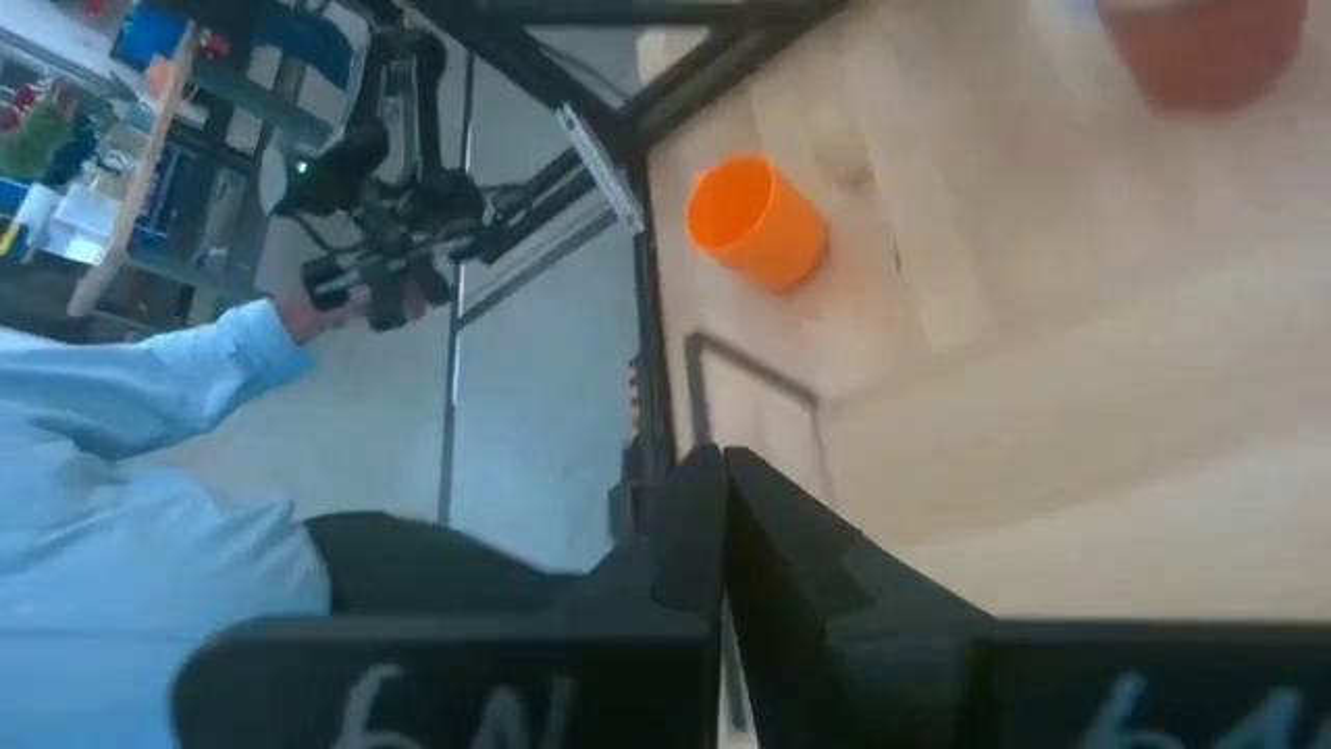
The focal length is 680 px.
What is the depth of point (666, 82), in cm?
75.5
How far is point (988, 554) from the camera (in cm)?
35.4
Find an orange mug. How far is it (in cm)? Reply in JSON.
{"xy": [764, 217], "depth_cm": 49.8}
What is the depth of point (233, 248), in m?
3.810
